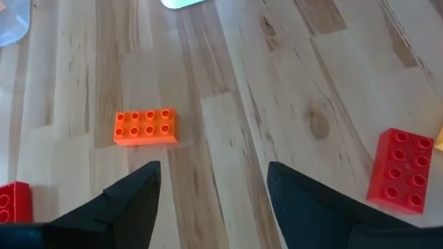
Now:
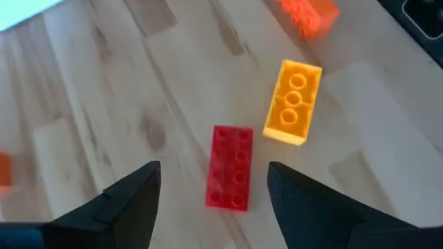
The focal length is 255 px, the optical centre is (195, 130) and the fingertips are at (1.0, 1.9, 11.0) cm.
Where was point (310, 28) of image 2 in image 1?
out of view
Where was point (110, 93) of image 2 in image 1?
[276, 79]
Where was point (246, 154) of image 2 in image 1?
[428, 160]
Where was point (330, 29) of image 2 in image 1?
out of view
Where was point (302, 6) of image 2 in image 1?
out of view
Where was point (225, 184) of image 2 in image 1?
[403, 184]
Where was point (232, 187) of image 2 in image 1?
[410, 187]
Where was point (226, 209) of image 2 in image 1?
[400, 206]
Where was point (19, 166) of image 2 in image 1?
[186, 126]
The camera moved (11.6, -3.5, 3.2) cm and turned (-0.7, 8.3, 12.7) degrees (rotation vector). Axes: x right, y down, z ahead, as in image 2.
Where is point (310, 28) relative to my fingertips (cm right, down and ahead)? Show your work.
Match in image 1: out of view, so can't triangulate
Estimated depth ≈ 22.9 cm
Right of the camera ≈ 10.5 cm
Down from the camera ≈ -9.2 cm
From the fingertips = (right, down, depth) − fingertips = (10.5, -9.2, 22.9) − (1.0, 1.9, 11.0) = (9.5, -11.1, 11.9) cm
Between the fingers? no
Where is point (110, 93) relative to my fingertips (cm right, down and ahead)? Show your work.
Match in image 1: (276, 79)
Lens distortion: small
With the camera's turn undone = (276, 79) rotated by (0.7, -8.3, -12.7) degrees = (224, 65)
Parallax in x = 224 − 110 = 114 px
Pixels from centre = 224 − 195 = 29 px
Depth = (focal length × move right − pixels from centre × move ahead) ÷ parallax = (255 × 11.6 − 29 × 3.2) ÷ 114 = (2958 − 92.8) ÷ 114 = 2865.2 ÷ 114 = 25.1 cm
Right of the camera = (x − centre x) × depth ÷ focal length = (110 − 195) × 25.1 ÷ 255 = -8.4 cm
Down from the camera = (y − centre y) × depth ÷ focal length = (93 − 130) × 25.1 ÷ 255 = -3.6 cm
From the fingertips = (right, down, depth) − fingertips = (-8.4, -3.6, 25.1) − (1.0, 1.9, 11.0) = (-9.4, -5.5, 14.1) cm
Between the fingers? no
